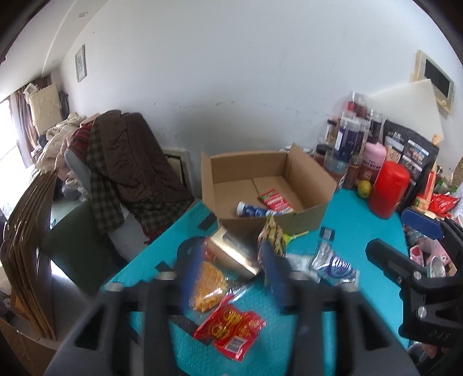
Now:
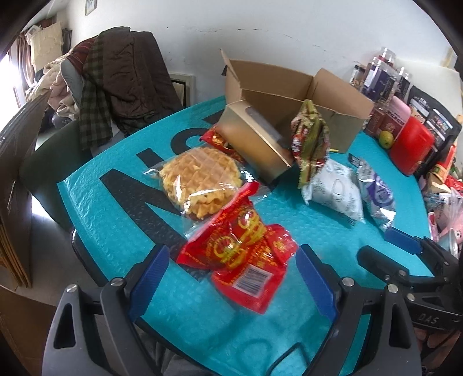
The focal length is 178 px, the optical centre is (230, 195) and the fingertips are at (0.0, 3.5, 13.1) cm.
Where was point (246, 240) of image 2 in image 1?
[229, 325]
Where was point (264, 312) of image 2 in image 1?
[240, 360]
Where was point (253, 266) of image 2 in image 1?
[236, 337]
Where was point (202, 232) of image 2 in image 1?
[205, 323]
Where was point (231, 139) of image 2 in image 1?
[216, 256]
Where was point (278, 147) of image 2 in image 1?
[247, 262]
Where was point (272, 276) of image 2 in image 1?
[246, 342]
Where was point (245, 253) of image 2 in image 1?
[229, 331]
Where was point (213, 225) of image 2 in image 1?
[210, 319]
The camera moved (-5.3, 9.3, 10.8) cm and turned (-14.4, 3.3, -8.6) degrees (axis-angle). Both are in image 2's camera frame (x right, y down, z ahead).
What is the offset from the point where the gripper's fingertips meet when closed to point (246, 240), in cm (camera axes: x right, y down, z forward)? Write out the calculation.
Match in image 1: (229, 325)
Lens distortion: too large to triangulate
Depth by eye ~ 14.3 cm
Right of the camera = (x - centre x) * depth / focal length = (246 - 230) * 14.3 / 178 = 1.3 cm
Down from the camera = (y - centre y) * depth / focal length = (240 - 195) * 14.3 / 178 = 3.6 cm
Offset = (right, down, depth) - fingertips = (1.3, 3.6, 14.3) - (0.0, 3.5, 13.1) = (1.3, 0.1, 1.2) cm
Would closing now pinch that exact spot? maybe
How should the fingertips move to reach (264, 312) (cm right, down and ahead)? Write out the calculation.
Match in image 1: (240, 360)
Lens distortion: too large to triangulate
Depth by eye ~ 11.1 cm
Right of the camera ~ 2.5 cm
Down from the camera ~ 8.7 cm
Offset = (right, down, depth) - fingertips = (2.5, 8.7, 11.1) - (0.0, 3.5, 13.1) = (2.5, 5.2, -2.0) cm
Would closing now pinch that exact spot? no
